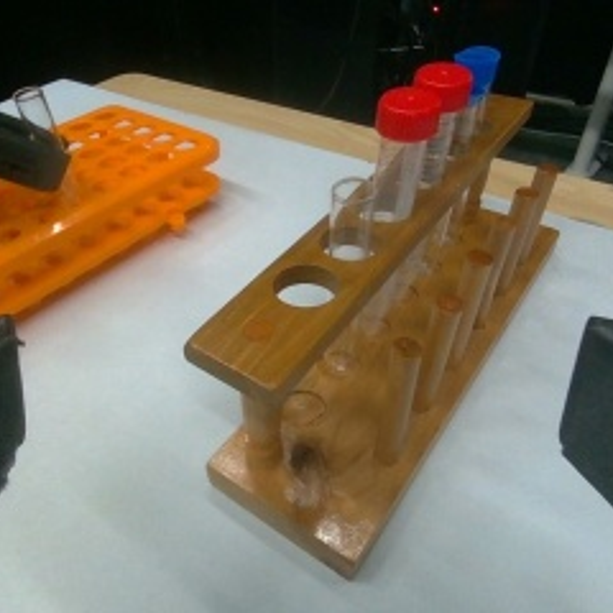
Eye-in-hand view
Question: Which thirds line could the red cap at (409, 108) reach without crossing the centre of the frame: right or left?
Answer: right

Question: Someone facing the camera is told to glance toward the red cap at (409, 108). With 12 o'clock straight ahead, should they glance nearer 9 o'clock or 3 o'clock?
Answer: 9 o'clock

